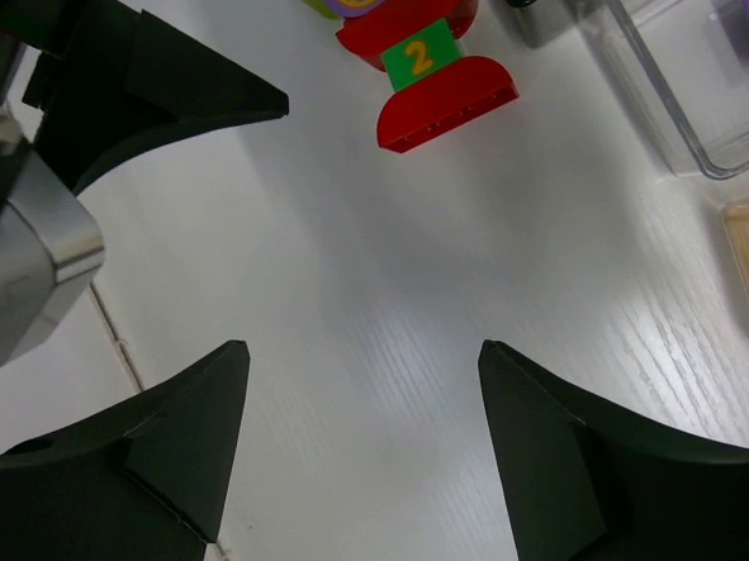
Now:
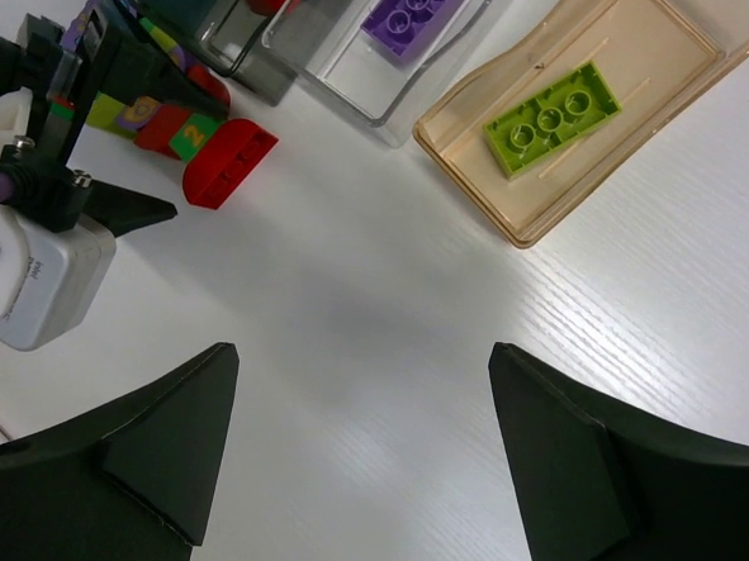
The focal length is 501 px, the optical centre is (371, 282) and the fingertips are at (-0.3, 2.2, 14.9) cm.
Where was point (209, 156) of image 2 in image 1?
[428, 98]
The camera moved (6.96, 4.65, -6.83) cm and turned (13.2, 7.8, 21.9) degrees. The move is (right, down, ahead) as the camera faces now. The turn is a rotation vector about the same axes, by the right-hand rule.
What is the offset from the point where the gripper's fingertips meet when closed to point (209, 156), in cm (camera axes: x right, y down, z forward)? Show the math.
In image 1: (428, 98)
Lens distortion: small
Corrected for the turn = (428, 98) rotated by (-13.2, -7.8, -21.9) degrees = (312, 223)
Parallax in x = 312 − 209 = 103 px
Pixels from centre = 312 − 371 = -59 px
Depth = (focal length × move right − pixels from centre × move ahead) / parallax = (501 × 6.96 − (-59) × (-6.83)) / 103 = (3486.96 − 402.97) / 103 = 3083.99 / 103 = 29.9 cm
Right of the camera = (x − centre x) × depth / focal length = (209 − 371) × 29.9 / 501 = -9.7 cm
Down from the camera = (y − centre y) × depth / focal length = (156 − 282) × 29.9 / 501 = -7.5 cm
From the fingertips = (right, down, depth) − fingertips = (-9.7, -7.5, 29.9) − (-0.3, 2.2, 14.9) = (-9.4, -9.7, 15.0) cm
Would the fingertips close on that exact spot? no
